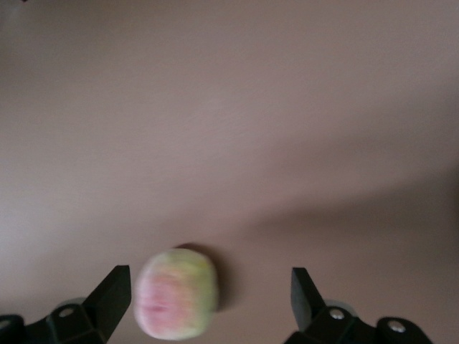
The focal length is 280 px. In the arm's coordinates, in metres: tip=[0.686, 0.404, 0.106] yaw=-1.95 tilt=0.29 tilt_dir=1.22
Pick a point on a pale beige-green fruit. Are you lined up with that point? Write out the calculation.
Pale beige-green fruit: pixel (176, 297)
Going straight down, the gripper lands at: (251, 220)
Offset right in the picture ≈ -0.049 m
Offset up in the picture ≈ -0.050 m
Picture right, in the arm's axes = (cos(yaw), sin(yaw)) = (cos(-1.95), sin(-1.95)) = (-0.370, -0.929)
Picture up, in the arm's axes = (-sin(yaw), cos(yaw)) = (0.929, -0.370)
Move = offset right * picture right + offset up * picture up = -0.049 * (-0.370, -0.929) + (-0.050) * (0.929, -0.370) = (-0.028, 0.064) m
New position = tip + move = (0.686, 0.404) + (-0.028, 0.064) = (0.658, 0.468) m
Length of the move = sqrt((-0.028)^2 + 0.064^2) = 0.070 m
Lined up (within 0.02 m)? 0.070 >= 0.02, so no
